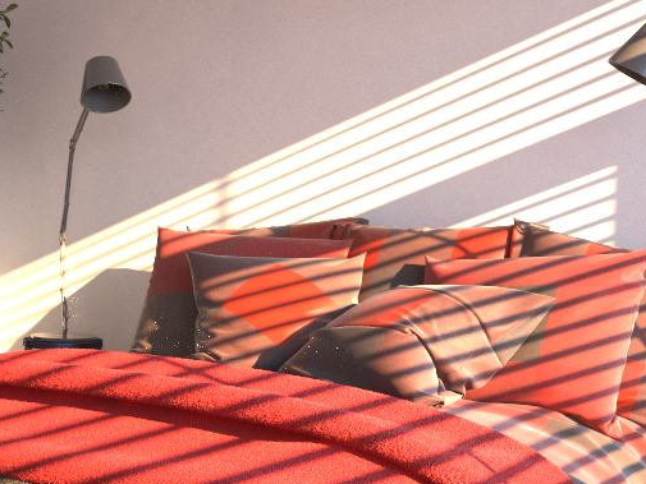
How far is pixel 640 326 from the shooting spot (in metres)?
3.43

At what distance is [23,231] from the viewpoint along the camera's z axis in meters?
5.18

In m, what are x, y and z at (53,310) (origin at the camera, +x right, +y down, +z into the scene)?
(-1.23, 0.32, 5.09)

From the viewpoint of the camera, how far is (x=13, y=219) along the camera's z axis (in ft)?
17.1

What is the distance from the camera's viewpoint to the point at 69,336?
4674 millimetres

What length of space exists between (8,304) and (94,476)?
3248 mm

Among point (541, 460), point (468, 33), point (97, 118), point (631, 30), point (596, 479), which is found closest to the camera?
point (541, 460)

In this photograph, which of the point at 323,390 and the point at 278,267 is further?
the point at 278,267

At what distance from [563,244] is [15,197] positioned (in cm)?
267

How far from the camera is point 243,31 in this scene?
4.63 m

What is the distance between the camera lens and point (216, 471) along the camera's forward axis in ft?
6.87

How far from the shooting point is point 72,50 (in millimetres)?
5055

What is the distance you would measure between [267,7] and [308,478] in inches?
113

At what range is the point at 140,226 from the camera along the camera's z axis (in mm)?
4865

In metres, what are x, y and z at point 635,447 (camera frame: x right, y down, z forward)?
(0.84, 0.56, 3.16)

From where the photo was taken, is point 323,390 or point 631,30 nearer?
point 323,390

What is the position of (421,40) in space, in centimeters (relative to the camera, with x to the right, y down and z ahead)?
(36, -75, 426)

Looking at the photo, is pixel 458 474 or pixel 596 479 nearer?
pixel 458 474

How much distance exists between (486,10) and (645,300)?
126 cm

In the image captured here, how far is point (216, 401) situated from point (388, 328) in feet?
3.10

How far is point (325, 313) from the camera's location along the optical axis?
3.65 meters

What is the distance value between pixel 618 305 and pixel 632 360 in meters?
0.20

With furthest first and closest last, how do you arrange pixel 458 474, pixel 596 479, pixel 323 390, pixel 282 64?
pixel 282 64, pixel 596 479, pixel 323 390, pixel 458 474
